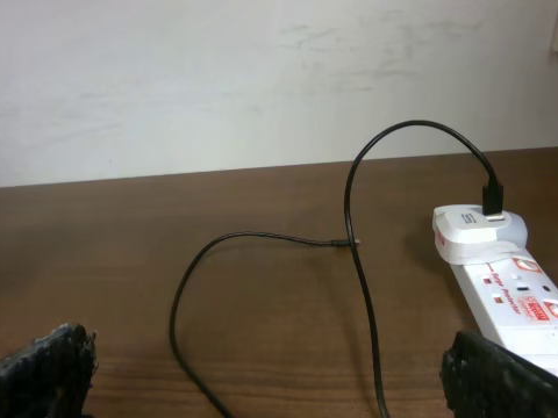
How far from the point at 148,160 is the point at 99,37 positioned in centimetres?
20.0

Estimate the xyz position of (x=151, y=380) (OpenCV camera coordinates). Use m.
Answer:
(-0.100, 0.135, 0.293)

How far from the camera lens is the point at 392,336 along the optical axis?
0.307 m

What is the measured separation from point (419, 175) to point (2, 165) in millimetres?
715

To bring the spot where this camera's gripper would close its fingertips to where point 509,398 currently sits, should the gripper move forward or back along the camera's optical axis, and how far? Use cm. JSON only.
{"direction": "back", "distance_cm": 2.3}

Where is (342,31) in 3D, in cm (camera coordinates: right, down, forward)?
(8.9, -24.8, 52.8)

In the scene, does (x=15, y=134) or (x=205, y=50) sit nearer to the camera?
(x=205, y=50)

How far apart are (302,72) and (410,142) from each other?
20.4 centimetres

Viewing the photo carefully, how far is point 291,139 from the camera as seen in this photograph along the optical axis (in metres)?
0.610

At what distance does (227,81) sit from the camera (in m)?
0.572

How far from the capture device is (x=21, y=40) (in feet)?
1.843

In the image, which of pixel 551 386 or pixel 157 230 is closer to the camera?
pixel 551 386

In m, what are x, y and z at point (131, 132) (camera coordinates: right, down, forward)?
(-0.245, -0.127, 0.623)

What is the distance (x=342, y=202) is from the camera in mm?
508

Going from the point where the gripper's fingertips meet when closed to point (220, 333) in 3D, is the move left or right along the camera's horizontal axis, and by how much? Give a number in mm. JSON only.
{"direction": "left", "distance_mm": 49}

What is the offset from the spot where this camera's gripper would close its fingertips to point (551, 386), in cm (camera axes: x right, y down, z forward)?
(4.9, -0.4, -2.9)

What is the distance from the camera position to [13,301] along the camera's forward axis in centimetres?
39.7

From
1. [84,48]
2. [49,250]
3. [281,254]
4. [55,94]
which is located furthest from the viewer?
[55,94]

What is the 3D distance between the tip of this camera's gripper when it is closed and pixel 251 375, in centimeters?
21.5

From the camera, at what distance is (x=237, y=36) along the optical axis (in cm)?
54.0

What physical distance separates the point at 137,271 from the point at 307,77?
361 millimetres

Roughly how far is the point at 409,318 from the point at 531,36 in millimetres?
446

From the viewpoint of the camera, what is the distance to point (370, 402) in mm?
261

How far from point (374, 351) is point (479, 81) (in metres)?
0.444

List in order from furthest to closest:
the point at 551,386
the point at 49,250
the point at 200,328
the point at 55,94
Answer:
the point at 55,94, the point at 49,250, the point at 200,328, the point at 551,386

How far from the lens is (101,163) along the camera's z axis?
0.654 m
